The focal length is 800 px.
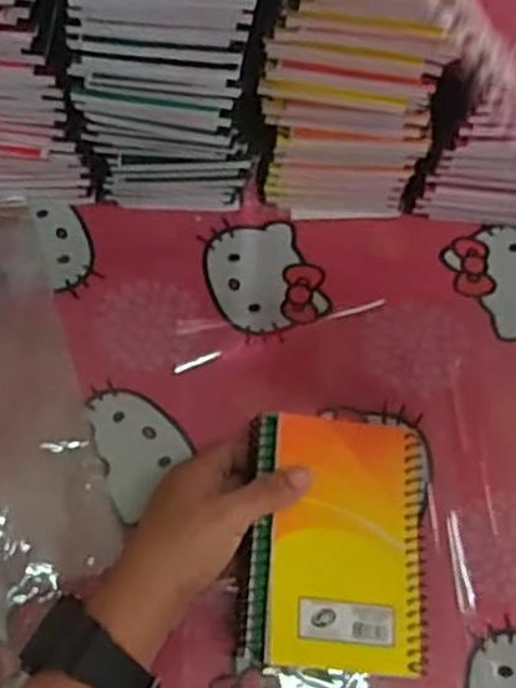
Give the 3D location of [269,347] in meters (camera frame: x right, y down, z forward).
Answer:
(0.006, 0.002, 0.519)

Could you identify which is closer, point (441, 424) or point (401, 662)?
point (401, 662)

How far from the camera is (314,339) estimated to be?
0.524 meters

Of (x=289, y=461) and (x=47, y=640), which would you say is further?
(x=289, y=461)

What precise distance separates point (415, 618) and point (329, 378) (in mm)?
153

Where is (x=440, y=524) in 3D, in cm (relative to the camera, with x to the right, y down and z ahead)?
(10.5, 10.6, 48.7)

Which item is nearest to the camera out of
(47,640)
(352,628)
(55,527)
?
(47,640)

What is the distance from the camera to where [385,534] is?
17.65 inches

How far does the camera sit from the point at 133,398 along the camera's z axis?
500 millimetres

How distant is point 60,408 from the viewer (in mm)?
491

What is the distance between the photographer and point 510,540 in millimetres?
487

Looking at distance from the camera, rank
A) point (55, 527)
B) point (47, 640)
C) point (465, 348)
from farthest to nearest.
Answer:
point (465, 348) > point (55, 527) > point (47, 640)

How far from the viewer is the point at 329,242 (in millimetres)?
547

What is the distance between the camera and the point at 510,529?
48.9 centimetres

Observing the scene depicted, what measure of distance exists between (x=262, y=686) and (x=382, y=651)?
73mm

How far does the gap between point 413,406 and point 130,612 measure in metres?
0.224

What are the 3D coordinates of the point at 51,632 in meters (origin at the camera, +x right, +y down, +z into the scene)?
(-0.099, 0.139, 0.375)

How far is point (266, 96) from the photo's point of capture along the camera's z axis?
45.4 centimetres

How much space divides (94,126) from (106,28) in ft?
0.274

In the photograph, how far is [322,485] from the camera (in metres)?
0.447

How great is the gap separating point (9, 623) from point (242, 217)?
11.80 inches

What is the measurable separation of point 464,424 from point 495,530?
0.065 meters
